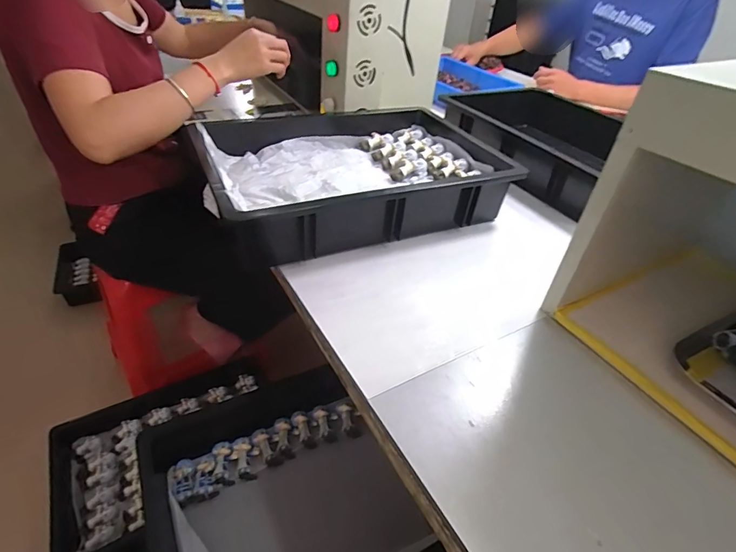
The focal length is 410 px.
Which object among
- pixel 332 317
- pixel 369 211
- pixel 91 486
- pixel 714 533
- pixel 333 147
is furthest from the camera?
pixel 91 486

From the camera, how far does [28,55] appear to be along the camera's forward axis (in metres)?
0.825

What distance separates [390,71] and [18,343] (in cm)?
162.0

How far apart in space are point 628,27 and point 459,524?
147.9cm

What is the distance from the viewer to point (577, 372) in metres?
0.441

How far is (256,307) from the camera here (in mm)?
1083

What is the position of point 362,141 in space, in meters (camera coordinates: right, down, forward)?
(-0.010, -0.252, 0.770)

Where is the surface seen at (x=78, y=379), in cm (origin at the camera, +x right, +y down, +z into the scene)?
(-108.2, 38.6, 153.8)

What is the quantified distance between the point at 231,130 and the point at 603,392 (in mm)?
641

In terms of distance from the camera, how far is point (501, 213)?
0.676 meters

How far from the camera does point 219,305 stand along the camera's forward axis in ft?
3.492

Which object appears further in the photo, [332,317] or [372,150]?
[372,150]

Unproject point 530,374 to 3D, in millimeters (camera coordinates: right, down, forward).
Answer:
(172, 104, 435)

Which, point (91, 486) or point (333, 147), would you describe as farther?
point (91, 486)

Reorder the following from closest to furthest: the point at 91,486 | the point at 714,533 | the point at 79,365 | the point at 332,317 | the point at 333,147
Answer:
the point at 714,533 → the point at 332,317 → the point at 333,147 → the point at 91,486 → the point at 79,365

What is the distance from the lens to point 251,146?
698 mm

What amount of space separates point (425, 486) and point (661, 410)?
0.838 ft

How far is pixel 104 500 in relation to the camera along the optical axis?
805 mm

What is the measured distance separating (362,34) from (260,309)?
0.684 metres

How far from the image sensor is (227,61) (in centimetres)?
66.9

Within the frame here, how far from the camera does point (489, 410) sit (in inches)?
15.63

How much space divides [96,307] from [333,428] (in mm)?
1275

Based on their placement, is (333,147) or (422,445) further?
(333,147)
